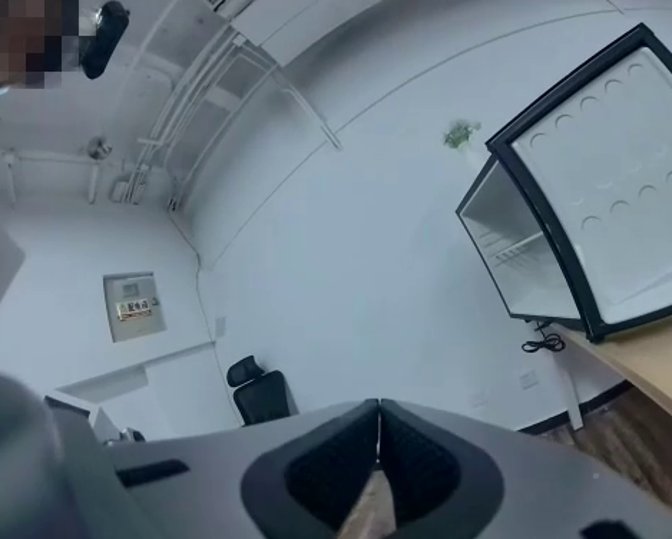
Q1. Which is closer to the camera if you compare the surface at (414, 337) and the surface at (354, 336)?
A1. The closer one is the surface at (414, 337).

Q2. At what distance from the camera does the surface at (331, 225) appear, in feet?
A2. 4.2 ft.

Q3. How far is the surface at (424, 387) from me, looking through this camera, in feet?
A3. 3.2 ft, roughly.

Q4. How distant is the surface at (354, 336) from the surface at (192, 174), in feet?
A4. The distance is about 7.6 ft.

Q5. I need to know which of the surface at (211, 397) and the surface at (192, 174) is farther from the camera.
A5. The surface at (192, 174) is farther.

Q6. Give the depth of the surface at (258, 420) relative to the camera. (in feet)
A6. That's 4.8 ft.

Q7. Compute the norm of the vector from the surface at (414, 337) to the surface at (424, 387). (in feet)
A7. 1.0 ft or so.

